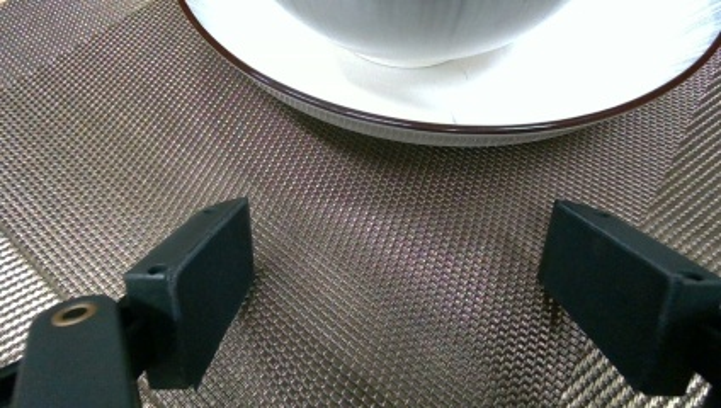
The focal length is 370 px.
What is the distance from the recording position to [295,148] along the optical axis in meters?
0.12

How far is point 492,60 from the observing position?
13.5cm

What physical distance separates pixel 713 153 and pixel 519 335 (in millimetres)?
95

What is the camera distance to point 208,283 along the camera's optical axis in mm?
70

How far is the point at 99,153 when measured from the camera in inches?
4.88

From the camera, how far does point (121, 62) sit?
0.14m

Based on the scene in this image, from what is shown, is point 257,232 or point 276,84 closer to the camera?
point 276,84

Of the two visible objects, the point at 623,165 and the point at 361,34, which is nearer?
the point at 361,34

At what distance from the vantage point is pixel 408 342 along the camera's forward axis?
0.10 meters

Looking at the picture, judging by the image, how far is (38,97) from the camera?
0.444ft

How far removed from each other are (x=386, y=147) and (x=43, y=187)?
4.42 inches

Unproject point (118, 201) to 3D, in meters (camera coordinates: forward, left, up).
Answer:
(0.116, 0.076, 0.001)

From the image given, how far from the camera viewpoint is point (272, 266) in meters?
0.11

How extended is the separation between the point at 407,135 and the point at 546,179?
5.6 cm

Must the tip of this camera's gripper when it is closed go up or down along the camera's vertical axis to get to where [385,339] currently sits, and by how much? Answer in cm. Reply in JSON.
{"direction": "down", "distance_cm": 2.9}

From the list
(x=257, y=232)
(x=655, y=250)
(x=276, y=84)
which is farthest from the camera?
(x=257, y=232)

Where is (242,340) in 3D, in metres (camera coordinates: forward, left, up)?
(0.097, 0.031, -0.036)

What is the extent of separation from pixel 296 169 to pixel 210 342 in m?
0.06

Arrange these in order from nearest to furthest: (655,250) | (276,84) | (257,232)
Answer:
(655,250) < (276,84) < (257,232)

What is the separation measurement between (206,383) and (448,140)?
8.6cm

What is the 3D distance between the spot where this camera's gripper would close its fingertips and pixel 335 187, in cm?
2.1

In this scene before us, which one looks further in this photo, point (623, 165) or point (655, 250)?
point (623, 165)

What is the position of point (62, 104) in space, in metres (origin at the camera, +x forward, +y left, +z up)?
(0.134, 0.109, 0.036)

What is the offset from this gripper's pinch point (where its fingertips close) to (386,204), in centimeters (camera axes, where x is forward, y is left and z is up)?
(0.3, 0.0, 0.6)

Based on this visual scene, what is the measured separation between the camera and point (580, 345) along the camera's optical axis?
0.315 feet

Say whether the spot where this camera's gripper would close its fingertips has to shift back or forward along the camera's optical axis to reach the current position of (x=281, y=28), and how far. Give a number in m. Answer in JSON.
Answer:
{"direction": "forward", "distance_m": 0.025}
